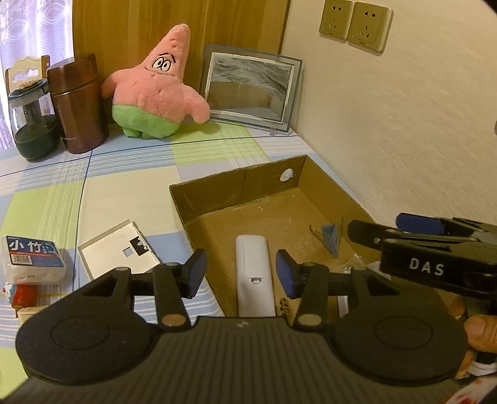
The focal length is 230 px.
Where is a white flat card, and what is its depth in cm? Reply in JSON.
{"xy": [115, 252], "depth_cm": 25.2}
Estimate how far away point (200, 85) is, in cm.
48.0
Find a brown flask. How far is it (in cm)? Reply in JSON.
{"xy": [77, 103], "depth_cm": 32.8}
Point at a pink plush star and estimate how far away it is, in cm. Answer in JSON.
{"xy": [155, 89], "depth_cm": 36.2}
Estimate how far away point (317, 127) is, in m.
0.462
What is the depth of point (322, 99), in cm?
42.5
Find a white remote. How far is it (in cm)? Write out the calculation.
Position in the image: (253, 264)
Opposite edges: (236, 276), (271, 275)
Size in the image = √((271 - 236)² + (276 - 275)²) = 35 px
Physical size ≈ 3.8 cm
Depth = focal length · physical size / size in the image = 230 · 3.8 / 35 = 25.0 cm
